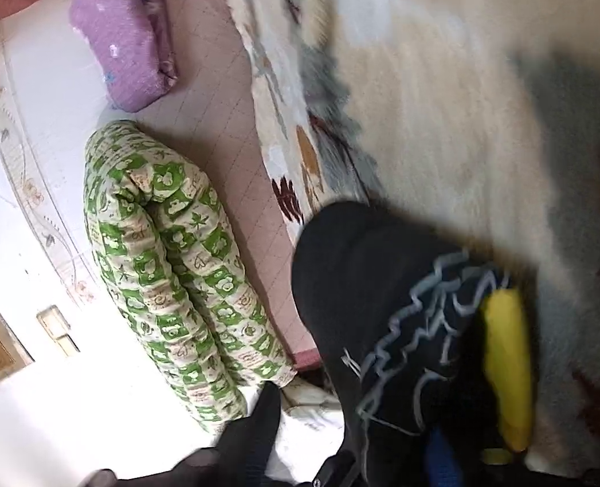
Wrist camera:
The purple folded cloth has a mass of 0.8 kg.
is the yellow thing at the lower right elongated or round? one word Elongated
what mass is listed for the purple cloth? The purple cloth's listed mass is 0.8 kg.
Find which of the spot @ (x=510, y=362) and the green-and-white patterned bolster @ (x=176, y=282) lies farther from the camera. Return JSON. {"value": "green-and-white patterned bolster"}
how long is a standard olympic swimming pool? 50 metres
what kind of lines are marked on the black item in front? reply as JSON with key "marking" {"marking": "wavy pale grey lines"}
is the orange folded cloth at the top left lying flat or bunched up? The cloth at the top left is purple, not orange, and it's folded into a bundle.
